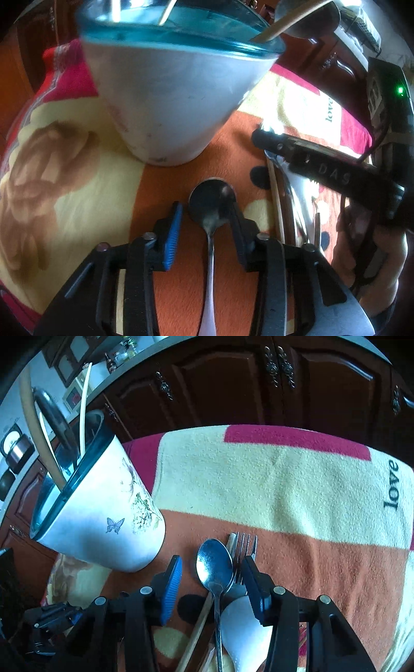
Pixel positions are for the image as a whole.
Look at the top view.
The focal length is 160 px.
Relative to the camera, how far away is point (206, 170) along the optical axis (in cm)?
15.0

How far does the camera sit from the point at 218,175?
0.15 meters

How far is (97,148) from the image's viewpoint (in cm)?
12.9

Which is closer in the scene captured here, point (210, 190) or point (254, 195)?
point (210, 190)

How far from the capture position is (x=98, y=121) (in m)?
0.14

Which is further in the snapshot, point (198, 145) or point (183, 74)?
point (198, 145)

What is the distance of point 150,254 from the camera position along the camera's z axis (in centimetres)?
6.6

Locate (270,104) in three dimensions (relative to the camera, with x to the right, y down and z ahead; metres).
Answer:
(0.097, -0.095, 0.206)

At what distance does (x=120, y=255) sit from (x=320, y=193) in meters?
0.24

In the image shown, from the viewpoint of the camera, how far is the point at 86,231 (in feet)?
0.32

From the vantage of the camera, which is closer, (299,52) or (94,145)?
(94,145)

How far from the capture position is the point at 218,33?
93mm

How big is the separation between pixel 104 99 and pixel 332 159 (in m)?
0.13

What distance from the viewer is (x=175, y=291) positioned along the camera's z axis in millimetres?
97

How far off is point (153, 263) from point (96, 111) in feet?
0.56

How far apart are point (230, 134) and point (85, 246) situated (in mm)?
183

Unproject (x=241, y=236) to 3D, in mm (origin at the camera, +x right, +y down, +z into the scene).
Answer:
(20, 36, 79)
